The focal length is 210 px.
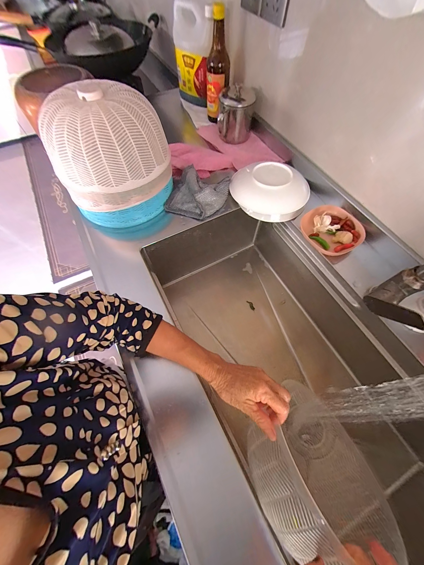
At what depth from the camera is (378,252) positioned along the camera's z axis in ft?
1.629

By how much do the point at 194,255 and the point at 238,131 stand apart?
0.406 metres

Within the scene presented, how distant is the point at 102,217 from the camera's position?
49.4 centimetres

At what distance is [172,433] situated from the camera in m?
0.605

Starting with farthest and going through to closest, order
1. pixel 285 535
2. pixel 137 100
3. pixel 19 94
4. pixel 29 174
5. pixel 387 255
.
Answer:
pixel 29 174, pixel 19 94, pixel 387 255, pixel 137 100, pixel 285 535

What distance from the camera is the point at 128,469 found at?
27.0 centimetres

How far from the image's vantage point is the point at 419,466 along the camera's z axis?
0.470 metres

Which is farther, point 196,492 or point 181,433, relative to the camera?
point 181,433

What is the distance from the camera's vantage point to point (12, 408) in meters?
0.183

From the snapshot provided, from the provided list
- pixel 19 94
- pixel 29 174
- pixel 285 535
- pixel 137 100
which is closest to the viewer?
pixel 285 535

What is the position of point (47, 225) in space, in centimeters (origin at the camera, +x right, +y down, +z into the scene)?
(-120.2, -41.4, 157.1)

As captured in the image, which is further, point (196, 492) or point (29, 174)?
point (29, 174)

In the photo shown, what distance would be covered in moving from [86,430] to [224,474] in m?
0.475

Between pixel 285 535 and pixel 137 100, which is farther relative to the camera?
pixel 137 100

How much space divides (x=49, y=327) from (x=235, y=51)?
884mm

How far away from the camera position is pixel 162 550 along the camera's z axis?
77.0 centimetres

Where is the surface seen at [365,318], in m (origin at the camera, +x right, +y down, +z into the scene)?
(0.321, 0.075, 0.449)

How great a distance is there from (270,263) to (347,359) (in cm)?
33.7

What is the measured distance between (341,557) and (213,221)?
0.567 meters

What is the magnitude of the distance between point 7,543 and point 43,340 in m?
0.141

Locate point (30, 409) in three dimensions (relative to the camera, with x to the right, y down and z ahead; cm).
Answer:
(-16.6, 11.7, 19.7)

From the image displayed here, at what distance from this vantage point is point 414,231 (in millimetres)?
421

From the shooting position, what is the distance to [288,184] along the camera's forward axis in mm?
512
